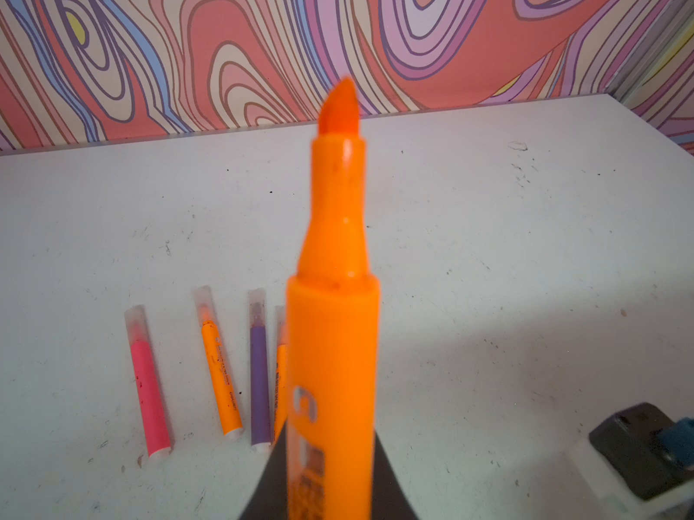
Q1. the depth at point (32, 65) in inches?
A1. 14

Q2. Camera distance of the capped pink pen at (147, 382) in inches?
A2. 10

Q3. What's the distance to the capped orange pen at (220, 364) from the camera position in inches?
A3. 10

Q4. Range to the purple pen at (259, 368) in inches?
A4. 10

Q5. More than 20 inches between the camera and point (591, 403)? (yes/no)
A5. No

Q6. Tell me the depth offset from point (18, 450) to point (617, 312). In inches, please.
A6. 5

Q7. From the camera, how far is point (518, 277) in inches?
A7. 14

